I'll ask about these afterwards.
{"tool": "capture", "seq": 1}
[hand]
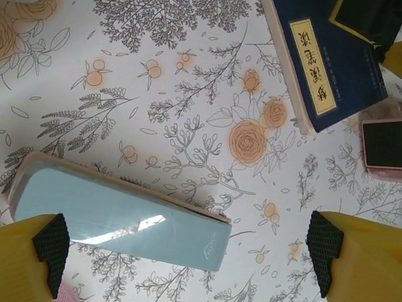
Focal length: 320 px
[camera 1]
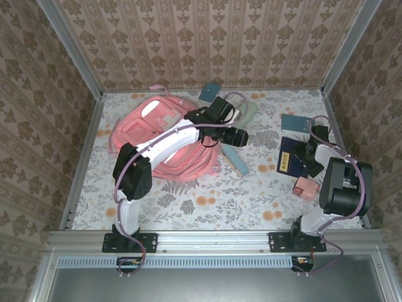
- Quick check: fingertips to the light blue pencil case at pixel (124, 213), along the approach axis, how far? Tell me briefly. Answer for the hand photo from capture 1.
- The light blue pencil case at pixel (124, 213) is 6.4 centimetres ahead.
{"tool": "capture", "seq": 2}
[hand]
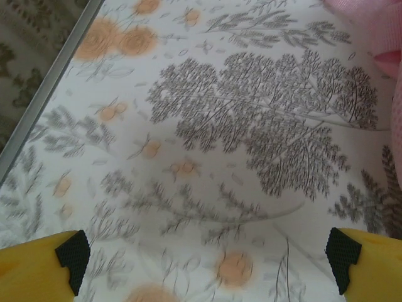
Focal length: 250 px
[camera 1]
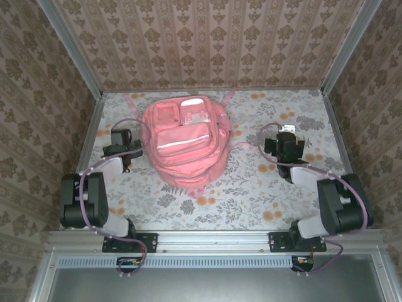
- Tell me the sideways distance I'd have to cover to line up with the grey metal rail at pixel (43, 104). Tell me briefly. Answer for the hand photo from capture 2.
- It's 13.4 centimetres to the left.
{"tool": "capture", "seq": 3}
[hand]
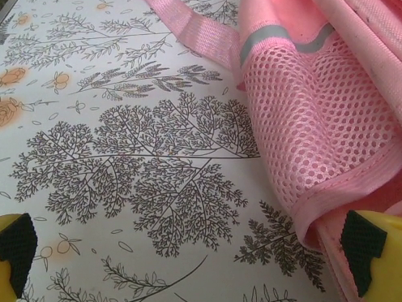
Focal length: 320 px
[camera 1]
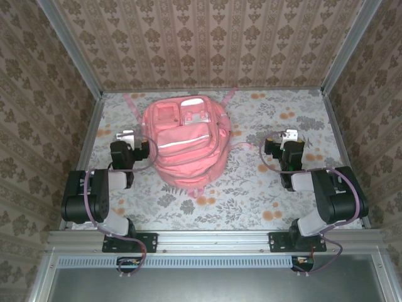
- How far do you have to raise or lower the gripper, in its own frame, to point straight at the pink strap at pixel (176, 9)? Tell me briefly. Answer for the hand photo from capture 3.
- You need 3.0 centimetres up.
